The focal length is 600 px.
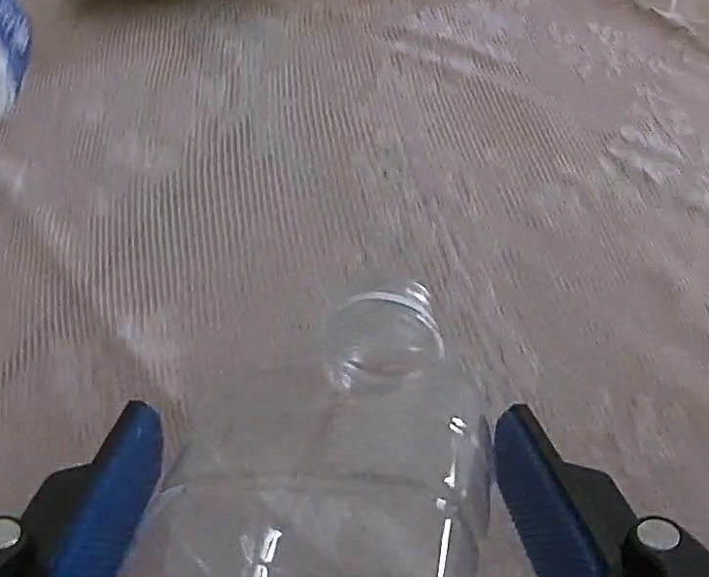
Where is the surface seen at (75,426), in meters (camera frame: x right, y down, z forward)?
(-0.084, 0.042, 0.164)

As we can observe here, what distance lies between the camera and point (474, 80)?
0.239 m

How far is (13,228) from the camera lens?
19.7cm

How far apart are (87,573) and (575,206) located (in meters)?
0.195

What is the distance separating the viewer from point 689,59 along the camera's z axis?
0.257m

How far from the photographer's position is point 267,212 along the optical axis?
20.3 cm

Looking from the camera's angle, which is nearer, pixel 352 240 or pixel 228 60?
pixel 352 240

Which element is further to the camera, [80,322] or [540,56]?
[540,56]

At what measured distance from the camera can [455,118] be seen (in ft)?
0.747

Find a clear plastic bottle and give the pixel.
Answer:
(337, 515)

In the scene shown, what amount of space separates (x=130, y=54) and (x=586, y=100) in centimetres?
20.4

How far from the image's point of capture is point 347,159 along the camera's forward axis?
0.215 m

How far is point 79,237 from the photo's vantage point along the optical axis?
7.71 inches

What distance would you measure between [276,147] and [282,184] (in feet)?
0.059

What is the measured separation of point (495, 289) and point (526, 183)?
0.048 meters

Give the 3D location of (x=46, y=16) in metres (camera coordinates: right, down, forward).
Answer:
(-0.164, -0.146, 0.267)

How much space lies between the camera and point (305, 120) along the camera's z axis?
0.224 m

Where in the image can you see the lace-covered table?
[288, 185]

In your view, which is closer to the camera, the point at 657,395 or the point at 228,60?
the point at 657,395
